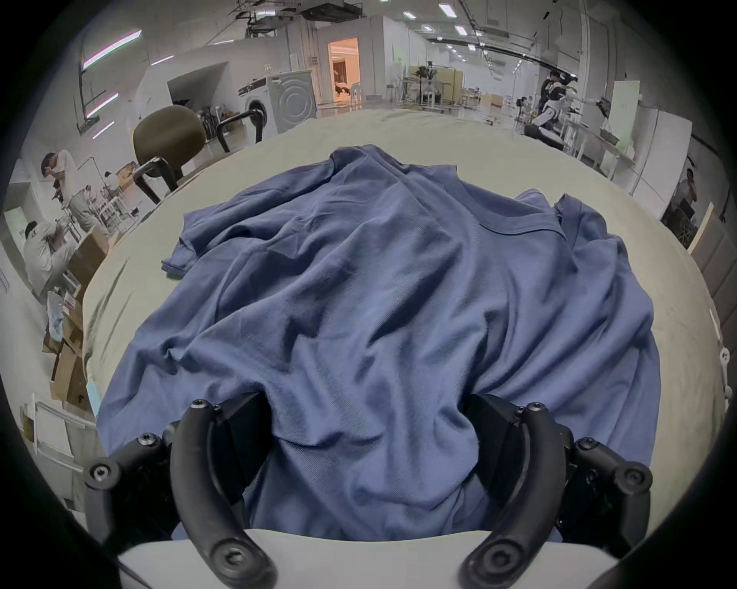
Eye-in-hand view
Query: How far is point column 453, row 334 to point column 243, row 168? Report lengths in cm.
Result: 42.9 centimetres
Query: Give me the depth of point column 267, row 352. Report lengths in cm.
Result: 10.4 centimetres
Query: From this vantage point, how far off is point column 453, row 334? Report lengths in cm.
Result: 10.1 centimetres
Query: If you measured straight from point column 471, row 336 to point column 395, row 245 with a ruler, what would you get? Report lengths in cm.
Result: 7.1 centimetres
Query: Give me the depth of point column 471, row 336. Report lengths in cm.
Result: 9.8 centimetres
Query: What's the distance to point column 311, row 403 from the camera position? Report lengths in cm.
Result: 9.0 centimetres
